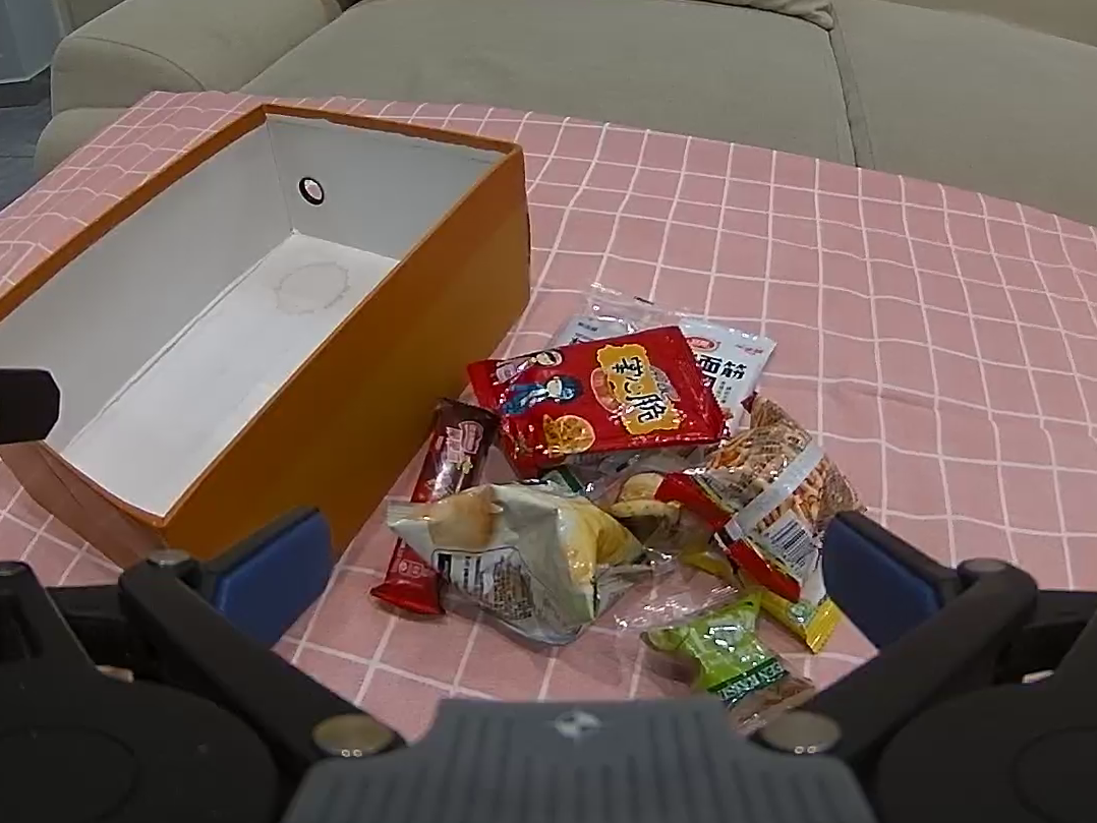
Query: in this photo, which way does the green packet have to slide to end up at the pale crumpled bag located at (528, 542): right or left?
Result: left
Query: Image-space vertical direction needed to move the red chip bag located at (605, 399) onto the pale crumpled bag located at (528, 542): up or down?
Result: down
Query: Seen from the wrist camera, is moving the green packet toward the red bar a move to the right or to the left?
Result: left
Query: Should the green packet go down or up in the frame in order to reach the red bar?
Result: up
